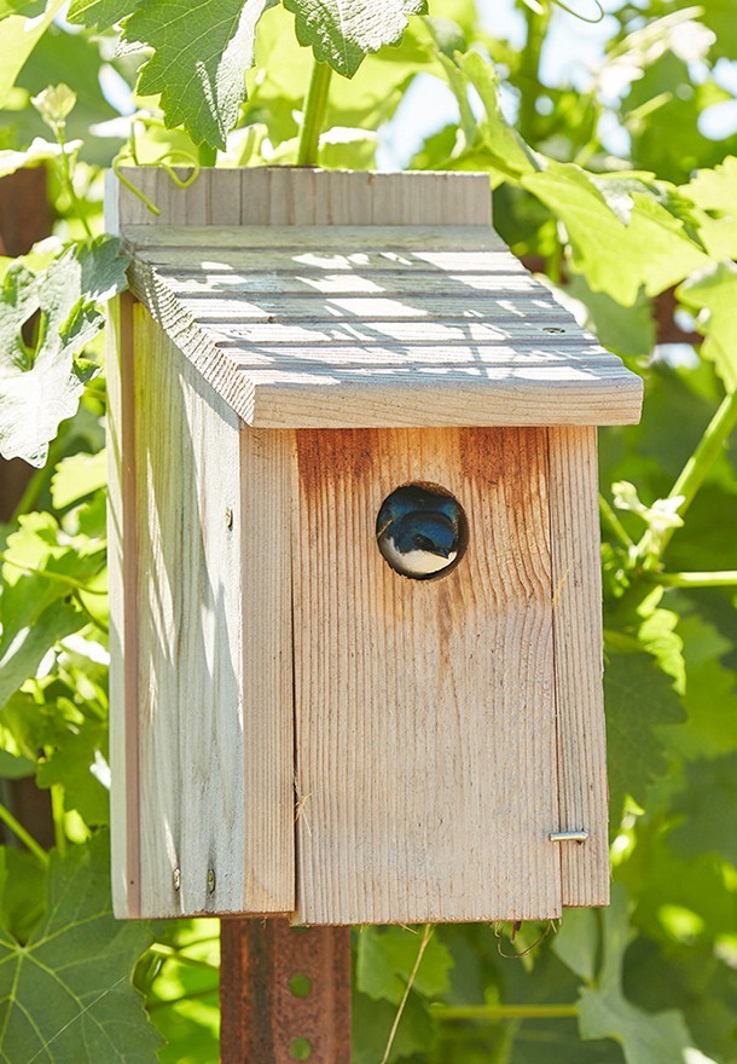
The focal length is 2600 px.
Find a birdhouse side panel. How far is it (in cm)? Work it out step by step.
Pixel: (186, 653)
Opposite edges: (138, 305), (201, 909)
Size in pixels = sqrt((201 - 138)**2 + (909 - 305)**2) = 607 px
Real size ~ 25.5 cm
Depth = focal length * real size / size in pixels = 2600 * 25.5 / 607 = 109.2 cm
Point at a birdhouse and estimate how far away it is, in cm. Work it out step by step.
Pixel: (349, 555)
Opposite edges: (319, 174), (379, 918)
Size in pixels = sqrt((379 - 319)**2 + (918 - 174)**2) = 746 px
Real size ~ 29.9 cm
Depth = focal length * real size / size in pixels = 2600 * 29.9 / 746 = 104.2 cm
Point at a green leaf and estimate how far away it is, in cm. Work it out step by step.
Pixel: (616, 232)
Opposite edges: (529, 174), (682, 278)
Size in pixels = sqrt((682 - 529)**2 + (278 - 174)**2) = 185 px
Real size ~ 8.8 cm
Depth = focal length * real size / size in pixels = 2600 * 8.8 / 185 = 123.7 cm
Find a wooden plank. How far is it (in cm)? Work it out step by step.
Pixel: (121, 612)
Opposite edges: (121, 298), (121, 917)
Size in pixels = 917 - 298 = 619 px
Real size ~ 27.6 cm
Depth = focal length * real size / size in pixels = 2600 * 27.6 / 619 = 115.9 cm
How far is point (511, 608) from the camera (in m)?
1.050
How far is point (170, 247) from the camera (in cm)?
113.1
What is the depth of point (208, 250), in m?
1.127
